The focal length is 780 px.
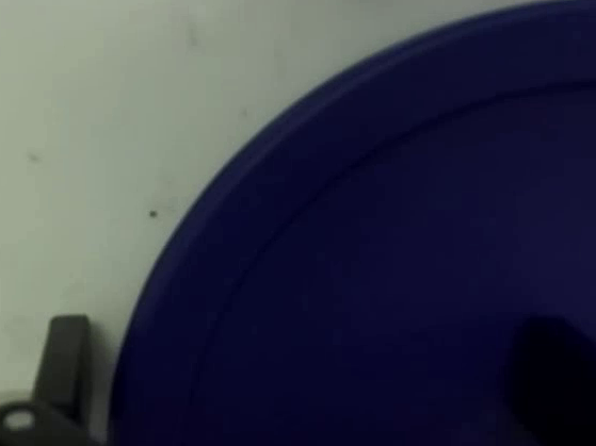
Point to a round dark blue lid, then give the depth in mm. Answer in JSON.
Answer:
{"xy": [432, 205], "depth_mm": 156}

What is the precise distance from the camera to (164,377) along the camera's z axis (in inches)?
5.98

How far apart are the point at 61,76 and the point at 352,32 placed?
0.187 feet

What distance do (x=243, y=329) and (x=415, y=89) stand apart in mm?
55

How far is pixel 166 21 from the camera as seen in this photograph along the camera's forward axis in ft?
0.50

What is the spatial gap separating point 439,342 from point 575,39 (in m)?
0.06

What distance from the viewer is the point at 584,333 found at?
167 mm

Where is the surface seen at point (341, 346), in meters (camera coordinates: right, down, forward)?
(0.008, 0.025, 0.159)

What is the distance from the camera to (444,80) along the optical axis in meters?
0.15

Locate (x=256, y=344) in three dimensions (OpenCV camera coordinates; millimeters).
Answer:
(-8, 24, 156)

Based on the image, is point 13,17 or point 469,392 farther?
point 469,392

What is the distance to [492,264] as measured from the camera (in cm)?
16.1

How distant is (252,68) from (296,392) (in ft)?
0.21

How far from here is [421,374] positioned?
16.4 centimetres

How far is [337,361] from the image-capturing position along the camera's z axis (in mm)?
160

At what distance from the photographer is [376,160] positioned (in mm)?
152
